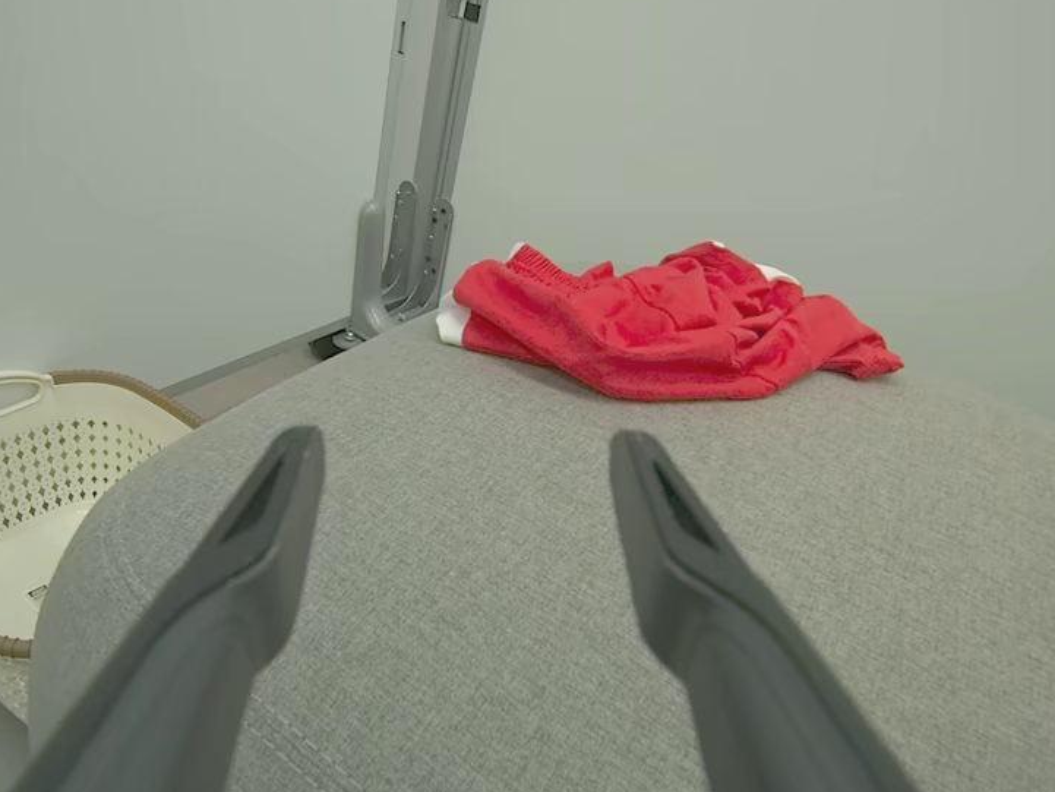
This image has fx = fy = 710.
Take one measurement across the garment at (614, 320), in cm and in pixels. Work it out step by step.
Physical size ≈ 27.1 cm
Endpoints: (439, 320), (858, 320)
Size in the image = 858 − 439 = 419 px
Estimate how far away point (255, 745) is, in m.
0.229
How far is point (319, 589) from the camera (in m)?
0.264
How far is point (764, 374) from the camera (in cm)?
40.0
